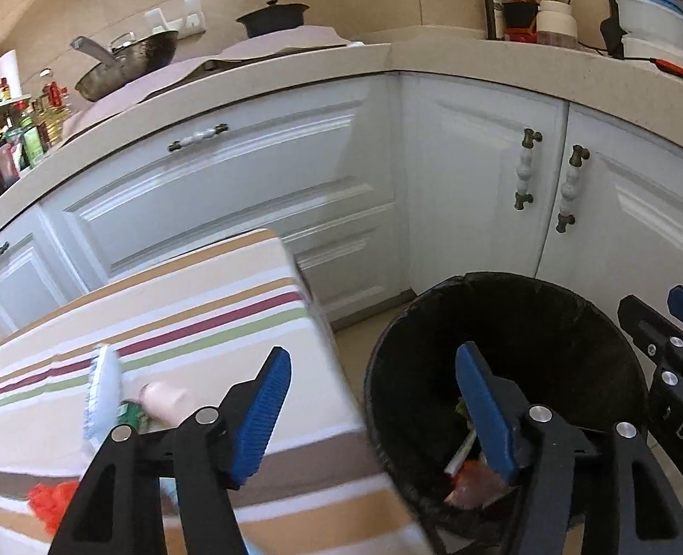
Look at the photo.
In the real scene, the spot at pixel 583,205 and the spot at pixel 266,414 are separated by 40.5 cm, point to point.
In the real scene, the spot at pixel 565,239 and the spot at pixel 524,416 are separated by 38.7 cm, point to point.
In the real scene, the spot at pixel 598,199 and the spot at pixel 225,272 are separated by 42.3 cm, point to point.
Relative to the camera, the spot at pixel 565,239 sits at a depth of 34.8 cm.
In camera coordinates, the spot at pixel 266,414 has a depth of 9.5 cm.
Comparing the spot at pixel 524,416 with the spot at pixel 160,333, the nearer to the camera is the spot at pixel 524,416.
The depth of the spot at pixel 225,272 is 29.1 cm.
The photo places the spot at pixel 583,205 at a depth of 30.1 cm.
